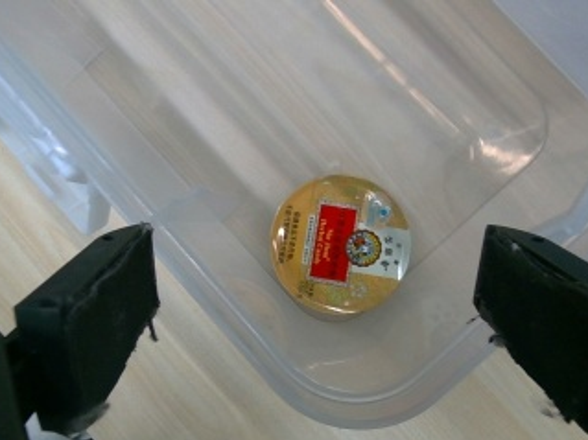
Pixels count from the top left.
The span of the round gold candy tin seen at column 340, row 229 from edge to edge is 68 mm.
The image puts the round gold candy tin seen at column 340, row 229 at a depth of 196 mm.
